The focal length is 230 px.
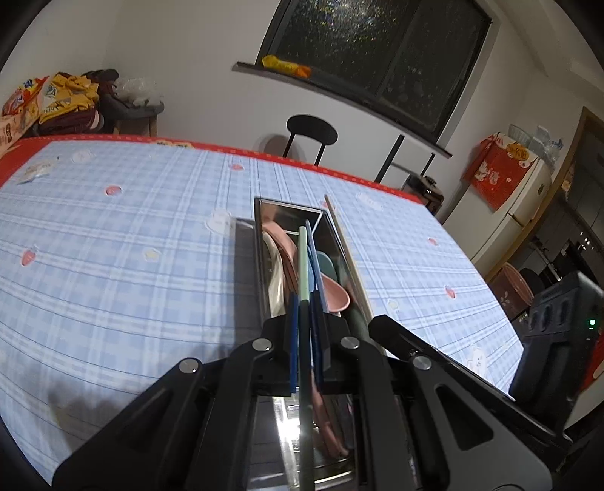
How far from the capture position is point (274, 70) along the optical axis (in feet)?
2.91

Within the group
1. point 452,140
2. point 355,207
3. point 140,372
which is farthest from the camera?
point 452,140

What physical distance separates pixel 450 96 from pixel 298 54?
118.5cm

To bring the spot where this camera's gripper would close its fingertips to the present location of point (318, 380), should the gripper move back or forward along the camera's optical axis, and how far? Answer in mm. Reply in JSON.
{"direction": "back", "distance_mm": 61}

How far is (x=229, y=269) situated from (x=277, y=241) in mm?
62

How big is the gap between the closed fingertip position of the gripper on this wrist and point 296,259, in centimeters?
11.1

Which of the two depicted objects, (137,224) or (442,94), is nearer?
(137,224)

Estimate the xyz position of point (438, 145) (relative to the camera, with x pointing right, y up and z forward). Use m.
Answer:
(1.043, 0.740, 1.441)

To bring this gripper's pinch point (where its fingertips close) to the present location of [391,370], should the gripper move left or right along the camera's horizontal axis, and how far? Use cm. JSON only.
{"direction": "right", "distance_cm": 3.1}

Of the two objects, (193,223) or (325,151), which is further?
(325,151)

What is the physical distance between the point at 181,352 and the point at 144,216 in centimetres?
17.4

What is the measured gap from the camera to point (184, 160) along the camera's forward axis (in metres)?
0.36

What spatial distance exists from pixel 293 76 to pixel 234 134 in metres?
0.42

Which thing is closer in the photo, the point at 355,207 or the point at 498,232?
the point at 355,207

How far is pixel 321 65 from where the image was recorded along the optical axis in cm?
100.6

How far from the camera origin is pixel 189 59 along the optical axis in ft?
2.44

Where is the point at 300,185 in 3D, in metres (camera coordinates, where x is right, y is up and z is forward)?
(-0.003, 0.107, 0.431)

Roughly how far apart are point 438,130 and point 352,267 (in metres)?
1.78

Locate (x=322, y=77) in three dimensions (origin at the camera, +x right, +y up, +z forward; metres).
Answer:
(0.116, 0.913, 1.057)

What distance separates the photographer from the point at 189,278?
0.662ft

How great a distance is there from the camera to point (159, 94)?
710 millimetres

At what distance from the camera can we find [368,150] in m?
1.31

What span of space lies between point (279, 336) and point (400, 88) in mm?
1643

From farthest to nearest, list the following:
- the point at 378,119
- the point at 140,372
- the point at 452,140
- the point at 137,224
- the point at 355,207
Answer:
the point at 452,140
the point at 378,119
the point at 355,207
the point at 137,224
the point at 140,372

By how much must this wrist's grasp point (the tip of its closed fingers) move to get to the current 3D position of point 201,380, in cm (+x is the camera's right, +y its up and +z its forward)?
(-3.2, -0.9, -7.1)

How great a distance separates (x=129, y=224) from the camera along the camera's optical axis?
0.21 meters

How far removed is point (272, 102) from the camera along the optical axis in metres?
1.01
